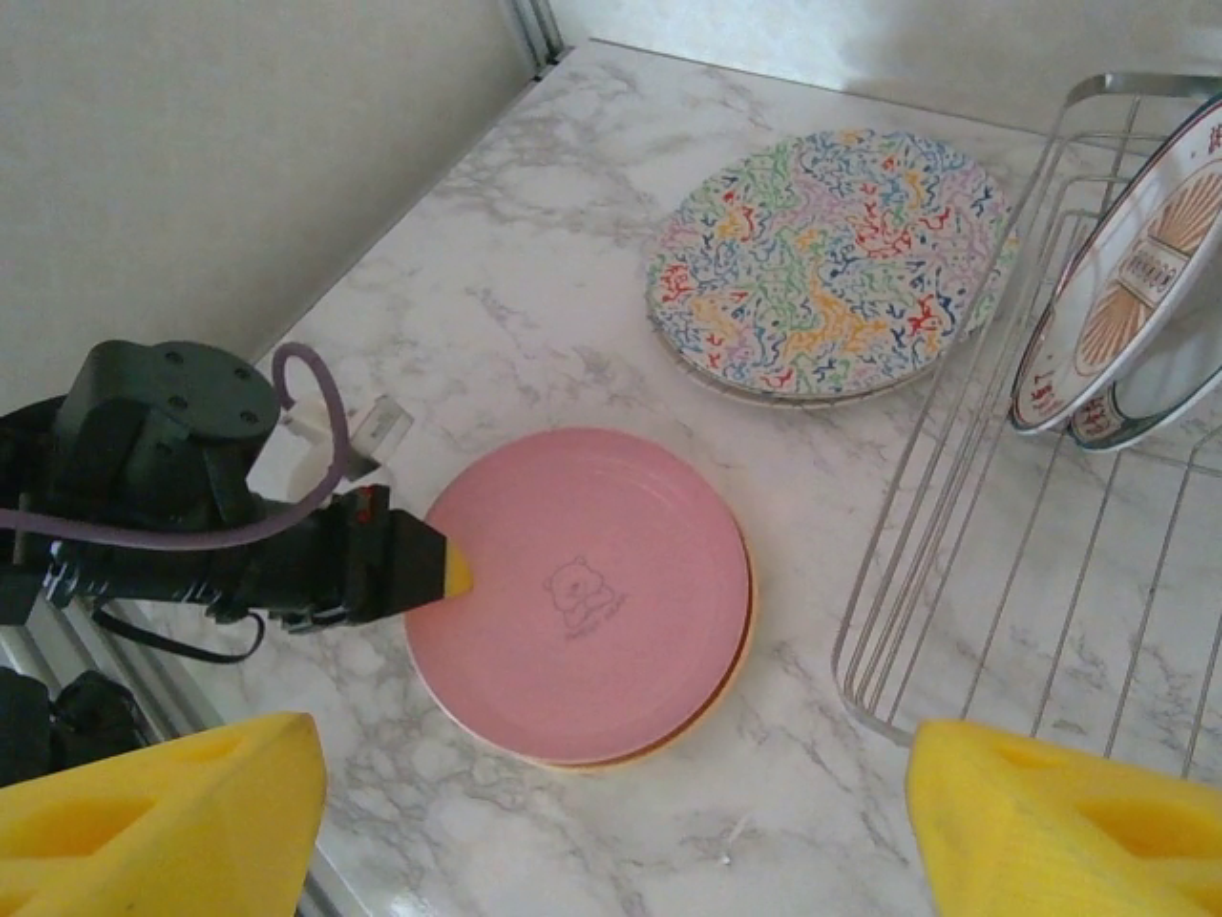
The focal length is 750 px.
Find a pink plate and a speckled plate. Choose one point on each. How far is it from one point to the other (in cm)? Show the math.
Pink plate: pixel (596, 631), depth ≈ 44.0 cm
Speckled plate: pixel (816, 272), depth ≈ 54.0 cm
Offset in the image plane ≈ 28.3 cm
Depth offset = 54.0 - 44.0 = 10.0 cm
Distance = √(offset in the image plane² + depth offset²) = √(28.3² + 10.0²) = 30.0 cm
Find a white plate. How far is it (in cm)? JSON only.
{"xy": [1148, 262], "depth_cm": 37.3}
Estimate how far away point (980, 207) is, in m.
0.521
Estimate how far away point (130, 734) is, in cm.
51.6
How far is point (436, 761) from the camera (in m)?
0.458
